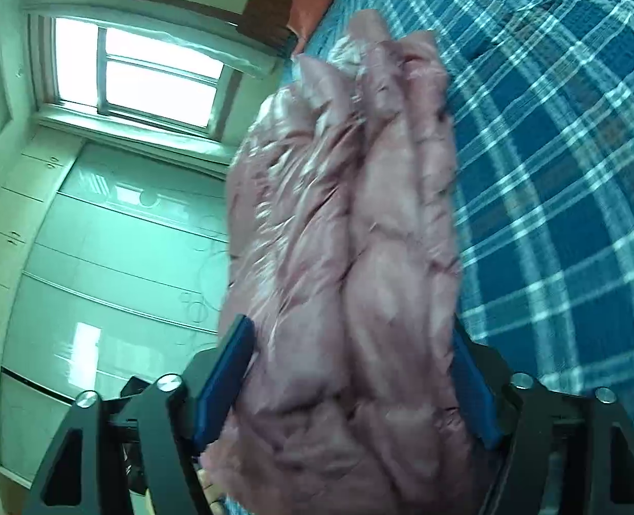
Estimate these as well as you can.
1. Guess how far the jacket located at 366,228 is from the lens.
0.131 m
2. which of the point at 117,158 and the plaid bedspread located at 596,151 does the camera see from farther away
The point at 117,158
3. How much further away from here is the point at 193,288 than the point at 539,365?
2.104 m
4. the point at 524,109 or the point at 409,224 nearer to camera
The point at 409,224
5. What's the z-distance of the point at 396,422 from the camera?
0.098 m
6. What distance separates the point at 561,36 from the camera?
0.121 m
